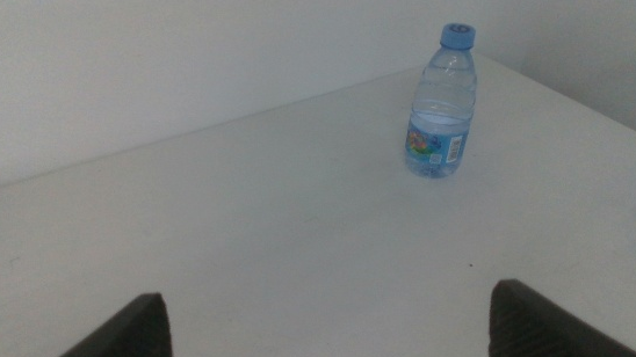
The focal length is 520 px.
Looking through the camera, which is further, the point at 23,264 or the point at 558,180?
the point at 558,180

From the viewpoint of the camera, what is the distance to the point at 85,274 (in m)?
0.48

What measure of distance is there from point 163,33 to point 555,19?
2.206ft

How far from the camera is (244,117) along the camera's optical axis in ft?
2.33

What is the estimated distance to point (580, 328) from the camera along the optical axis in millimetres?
93

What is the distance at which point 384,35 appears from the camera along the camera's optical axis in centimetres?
74.9

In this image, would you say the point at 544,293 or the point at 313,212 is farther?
the point at 313,212

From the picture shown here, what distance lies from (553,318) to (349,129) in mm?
619

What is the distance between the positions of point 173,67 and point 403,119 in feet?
1.04

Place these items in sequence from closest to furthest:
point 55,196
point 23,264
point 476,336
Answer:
point 476,336 < point 23,264 < point 55,196

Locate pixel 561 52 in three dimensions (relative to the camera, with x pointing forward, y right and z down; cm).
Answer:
(92.0, 42.1, -21.8)

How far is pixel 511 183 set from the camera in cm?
60.9

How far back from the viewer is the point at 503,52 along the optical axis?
92.8 cm

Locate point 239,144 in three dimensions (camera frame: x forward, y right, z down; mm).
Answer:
(669, -100, -43)

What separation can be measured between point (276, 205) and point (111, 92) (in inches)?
8.53

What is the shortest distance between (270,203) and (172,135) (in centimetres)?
16.6

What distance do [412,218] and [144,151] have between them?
1.100 ft

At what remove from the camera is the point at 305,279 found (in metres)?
0.48

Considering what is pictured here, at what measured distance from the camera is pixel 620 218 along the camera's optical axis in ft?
1.83

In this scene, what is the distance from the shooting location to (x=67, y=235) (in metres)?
0.52

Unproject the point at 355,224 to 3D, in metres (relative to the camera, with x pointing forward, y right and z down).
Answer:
(0.547, 0.039, 0.048)

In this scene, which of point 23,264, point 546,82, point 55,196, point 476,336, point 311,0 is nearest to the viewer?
point 476,336

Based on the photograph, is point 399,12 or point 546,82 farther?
point 546,82
